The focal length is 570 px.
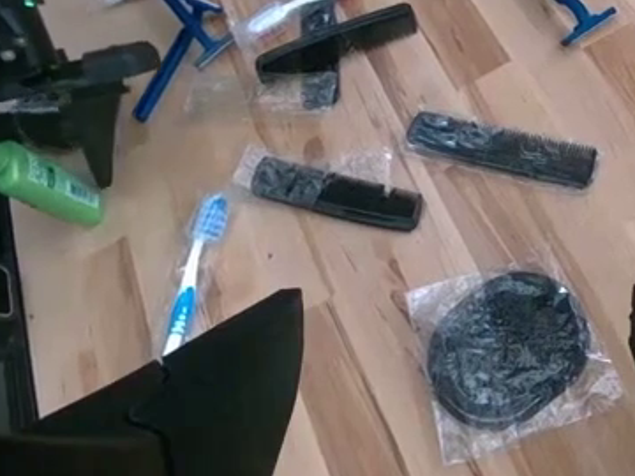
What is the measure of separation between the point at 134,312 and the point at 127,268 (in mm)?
35

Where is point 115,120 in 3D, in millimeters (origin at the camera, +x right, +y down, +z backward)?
(-150, -90, -460)

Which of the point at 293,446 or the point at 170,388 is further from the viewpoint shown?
the point at 293,446

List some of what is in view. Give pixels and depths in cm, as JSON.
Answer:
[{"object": "combs", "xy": [503, 148], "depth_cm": 35.4}, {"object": "puff", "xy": [508, 341], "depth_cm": 31.4}]

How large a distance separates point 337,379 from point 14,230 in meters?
0.307

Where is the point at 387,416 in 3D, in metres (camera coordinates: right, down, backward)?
(0.042, 0.106, -0.341)

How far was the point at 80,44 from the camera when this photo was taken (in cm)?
54.8

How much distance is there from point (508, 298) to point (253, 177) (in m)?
0.203

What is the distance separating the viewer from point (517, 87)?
366 millimetres

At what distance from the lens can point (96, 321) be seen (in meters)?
0.446

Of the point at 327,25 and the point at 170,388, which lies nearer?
the point at 170,388

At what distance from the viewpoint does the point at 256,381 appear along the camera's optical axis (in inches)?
3.33

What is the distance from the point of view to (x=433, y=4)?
1.353 ft

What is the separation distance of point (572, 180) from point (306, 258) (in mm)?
181

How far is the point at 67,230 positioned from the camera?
0.483m

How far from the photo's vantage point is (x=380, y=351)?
0.354 m

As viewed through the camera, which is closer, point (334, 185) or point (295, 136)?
point (334, 185)

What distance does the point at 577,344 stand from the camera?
0.299 m
